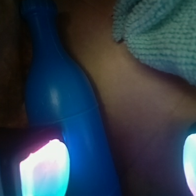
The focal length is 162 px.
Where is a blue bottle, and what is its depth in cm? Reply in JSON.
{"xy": [62, 103], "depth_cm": 7.7}
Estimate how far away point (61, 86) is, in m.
0.079
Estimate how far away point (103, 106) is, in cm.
10.3
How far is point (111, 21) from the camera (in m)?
0.101
